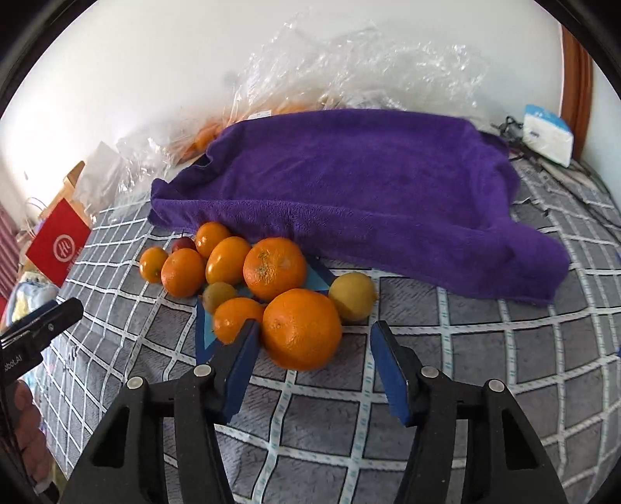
**Question:** Figure out whether the spot at (x=270, y=307) or the spot at (x=424, y=202) is nearer the camera. Reply in plain English.
**Answer:** I'd say the spot at (x=270, y=307).

**Question:** please estimate depth for the spot at (x=287, y=69)
Reply in plain English.
**Answer:** About 30.4 cm from the camera.

**Question:** Checking: how far is the spot at (x=167, y=337) from my camera right now? Reply in plain English.
**Answer:** It's about 14.9 cm away.

**Question:** i need the depth for the spot at (x=357, y=146)
Reply in plain English.
**Answer:** I'd say 25.2 cm.

**Question:** Give the depth of the spot at (x=486, y=264) relative to the camera. Reply in plain English.
**Answer:** Its depth is about 11.1 cm.

**Question:** Could you estimate how far the spot at (x=128, y=280) is from the camera? Reply in plain English.
**Answer:** About 19.8 cm from the camera.

